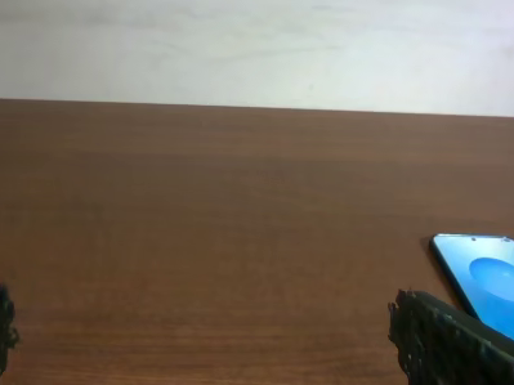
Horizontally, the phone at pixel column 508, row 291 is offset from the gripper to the right.
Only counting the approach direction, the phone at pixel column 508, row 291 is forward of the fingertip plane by 17 cm.
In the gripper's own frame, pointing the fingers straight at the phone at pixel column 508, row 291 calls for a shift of 23 cm right and 16 cm down.
